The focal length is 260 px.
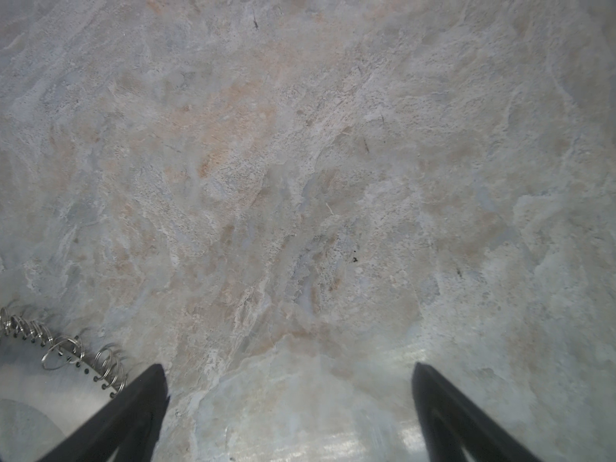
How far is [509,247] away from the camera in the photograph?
0.693 ft

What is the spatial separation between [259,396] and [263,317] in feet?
0.183

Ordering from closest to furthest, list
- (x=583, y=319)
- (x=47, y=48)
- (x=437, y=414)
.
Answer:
(x=437, y=414) → (x=583, y=319) → (x=47, y=48)

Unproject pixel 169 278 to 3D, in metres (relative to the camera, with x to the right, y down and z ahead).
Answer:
(-0.122, 0.039, 0.220)

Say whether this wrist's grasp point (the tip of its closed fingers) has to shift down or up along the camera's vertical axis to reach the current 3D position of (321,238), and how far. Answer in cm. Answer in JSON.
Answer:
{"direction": "up", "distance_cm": 4.4}

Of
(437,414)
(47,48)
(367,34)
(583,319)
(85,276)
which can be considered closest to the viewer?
(437,414)

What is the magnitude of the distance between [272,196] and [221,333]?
11.6 cm

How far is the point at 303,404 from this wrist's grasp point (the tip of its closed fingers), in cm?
12.6

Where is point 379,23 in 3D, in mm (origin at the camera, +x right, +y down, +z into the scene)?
(68, -186, 254)

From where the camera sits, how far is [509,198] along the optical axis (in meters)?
0.218

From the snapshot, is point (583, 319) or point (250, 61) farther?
point (250, 61)

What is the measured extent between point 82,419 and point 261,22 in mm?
375

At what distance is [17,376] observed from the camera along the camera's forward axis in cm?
21.1

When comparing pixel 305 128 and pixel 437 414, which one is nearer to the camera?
pixel 437 414

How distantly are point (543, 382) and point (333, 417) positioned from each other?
0.152 m

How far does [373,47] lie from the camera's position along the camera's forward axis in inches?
9.81

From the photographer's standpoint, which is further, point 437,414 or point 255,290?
point 255,290

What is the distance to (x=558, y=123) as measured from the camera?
0.746 feet

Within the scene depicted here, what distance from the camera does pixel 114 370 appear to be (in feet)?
0.683

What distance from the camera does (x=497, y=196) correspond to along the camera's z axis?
8.61 inches

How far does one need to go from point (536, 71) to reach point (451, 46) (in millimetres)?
74

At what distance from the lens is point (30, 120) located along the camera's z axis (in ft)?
0.843

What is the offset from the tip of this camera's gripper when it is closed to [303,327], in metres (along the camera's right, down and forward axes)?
(0.000, 0.021, 0.112)

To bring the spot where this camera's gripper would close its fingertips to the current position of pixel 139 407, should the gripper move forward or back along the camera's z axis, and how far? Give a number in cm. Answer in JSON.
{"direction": "back", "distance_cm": 2.0}

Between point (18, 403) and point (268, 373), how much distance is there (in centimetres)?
21.9

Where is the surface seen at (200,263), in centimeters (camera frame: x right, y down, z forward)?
(-9.4, 2.7, 22.0)

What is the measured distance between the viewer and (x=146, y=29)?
26.9 cm
